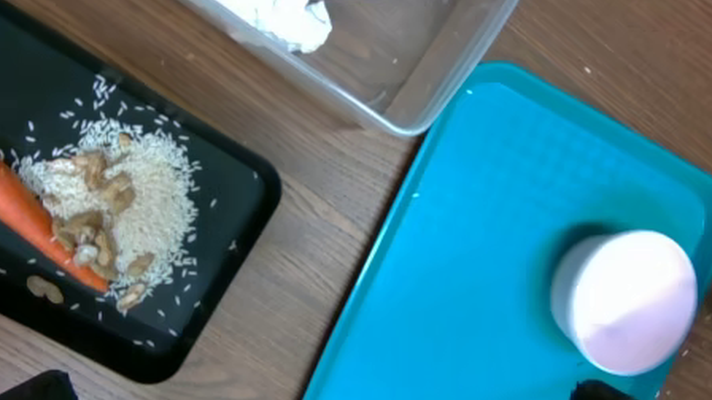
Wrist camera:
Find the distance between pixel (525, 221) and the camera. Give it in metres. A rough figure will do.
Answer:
0.46 m
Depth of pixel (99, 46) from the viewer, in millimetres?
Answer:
378 mm
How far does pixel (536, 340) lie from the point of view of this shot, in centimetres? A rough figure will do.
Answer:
47 cm
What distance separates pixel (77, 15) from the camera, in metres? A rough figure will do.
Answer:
0.37 m
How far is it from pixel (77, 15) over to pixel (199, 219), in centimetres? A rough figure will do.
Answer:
18 cm
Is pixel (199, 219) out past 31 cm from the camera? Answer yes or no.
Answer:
Yes
